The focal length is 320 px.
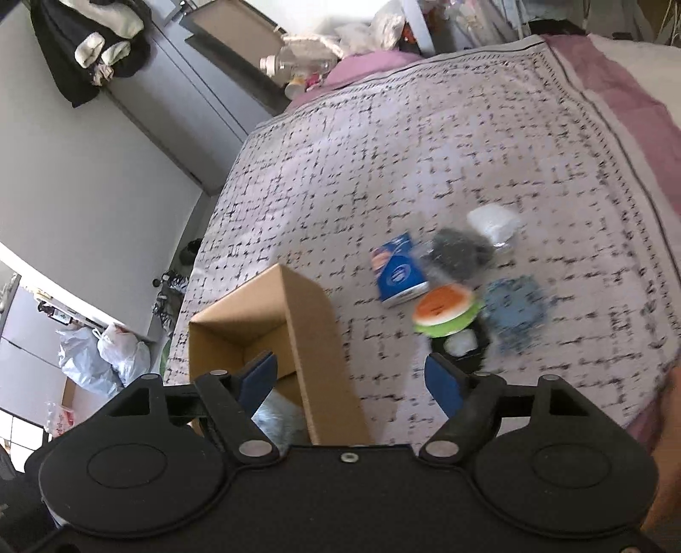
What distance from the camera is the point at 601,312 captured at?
8.71 inches

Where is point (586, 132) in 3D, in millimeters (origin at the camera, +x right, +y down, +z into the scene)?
(318, -199, 304)

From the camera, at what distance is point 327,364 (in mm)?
276

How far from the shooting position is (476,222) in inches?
11.62

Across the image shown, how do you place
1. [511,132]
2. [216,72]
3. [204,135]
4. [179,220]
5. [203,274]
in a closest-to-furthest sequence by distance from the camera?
[511,132] < [203,274] < [216,72] < [204,135] < [179,220]

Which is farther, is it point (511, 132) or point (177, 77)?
point (177, 77)

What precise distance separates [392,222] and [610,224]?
257 millimetres

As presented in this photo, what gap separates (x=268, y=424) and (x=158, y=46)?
1.46 m

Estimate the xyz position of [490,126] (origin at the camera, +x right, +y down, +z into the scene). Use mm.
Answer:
(197, -215, 376)

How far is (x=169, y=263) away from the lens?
1404mm

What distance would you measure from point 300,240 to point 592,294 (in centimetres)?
36.9

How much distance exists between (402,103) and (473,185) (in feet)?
0.87

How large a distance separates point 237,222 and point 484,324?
0.46 meters

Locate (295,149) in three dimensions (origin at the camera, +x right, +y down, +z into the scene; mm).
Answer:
(-106, -255, 579)

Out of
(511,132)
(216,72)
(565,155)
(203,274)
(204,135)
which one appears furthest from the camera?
(204,135)

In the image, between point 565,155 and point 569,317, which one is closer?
point 569,317

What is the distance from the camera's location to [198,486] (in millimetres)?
42

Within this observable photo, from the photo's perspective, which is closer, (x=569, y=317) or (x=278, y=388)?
(x=569, y=317)

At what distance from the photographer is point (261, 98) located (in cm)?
77.3

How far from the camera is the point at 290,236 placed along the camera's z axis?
45.6 cm

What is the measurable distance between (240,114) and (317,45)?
2.199 ft

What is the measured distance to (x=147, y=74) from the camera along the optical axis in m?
0.98

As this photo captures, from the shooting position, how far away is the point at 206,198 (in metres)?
1.65
